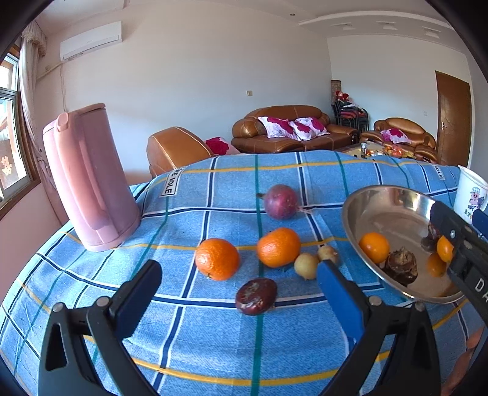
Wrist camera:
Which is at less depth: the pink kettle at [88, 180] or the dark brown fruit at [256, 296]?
The dark brown fruit.

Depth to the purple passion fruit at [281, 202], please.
About 24.7cm.

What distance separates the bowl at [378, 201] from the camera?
About 24.4cm.

